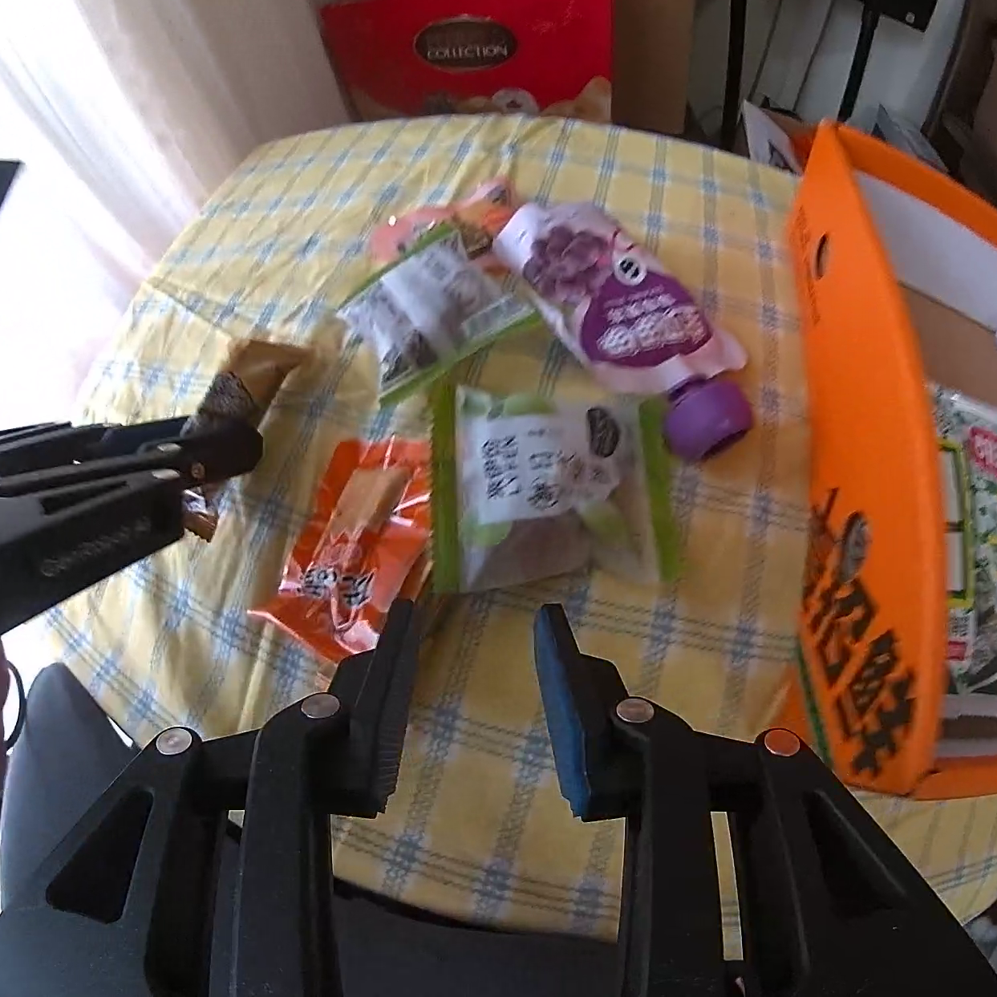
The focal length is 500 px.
For the seaweed snack packet near <543, 488>, is its width over 110 mm? (Y/N)
Answer:
N.
Which is closest to the camera between the seaweed snack packet near <543, 488> and the red box near <480, 61>?
Answer:
seaweed snack packet
